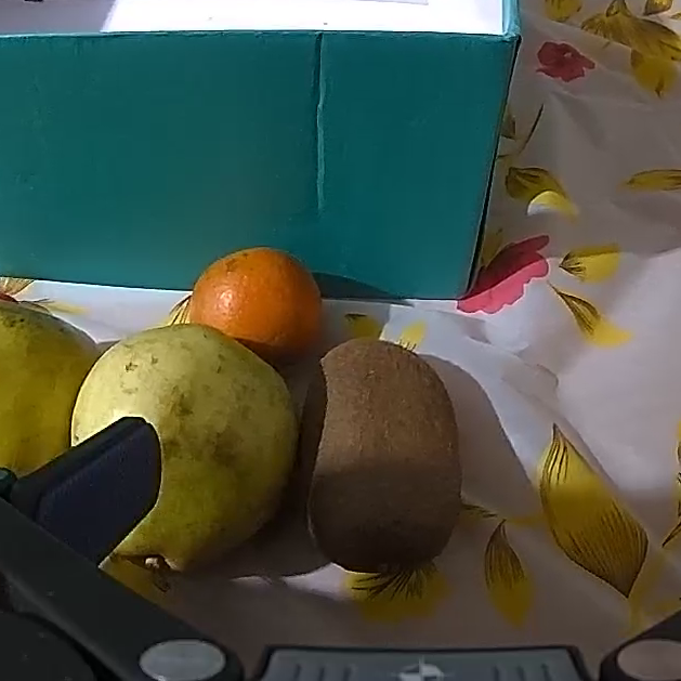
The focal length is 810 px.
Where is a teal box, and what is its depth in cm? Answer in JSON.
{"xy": [108, 143], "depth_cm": 22.2}
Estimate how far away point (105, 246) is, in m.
0.255
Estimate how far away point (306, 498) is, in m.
0.223
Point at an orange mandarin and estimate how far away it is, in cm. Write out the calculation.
Location: (257, 302)
Edges: (204, 272), (320, 328)
Span in the image = √((320 - 204)² + (328 - 272)²) = 129 px
True span ≈ 3.9 cm
Distance = focal length · true span / span in the image = 810 · 3.9 / 129 = 24.5 cm
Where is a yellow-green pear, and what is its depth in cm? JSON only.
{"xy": [190, 435], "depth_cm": 18.2}
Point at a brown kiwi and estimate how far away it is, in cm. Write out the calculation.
Location: (384, 457)
Edges: (316, 451), (460, 465)
Span in the image = √((460 - 316)² + (465 - 451)²) = 145 px
True span ≈ 3.9 cm
Distance = focal length · true span / span in the image = 810 · 3.9 / 145 = 21.8 cm
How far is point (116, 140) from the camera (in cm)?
22.2
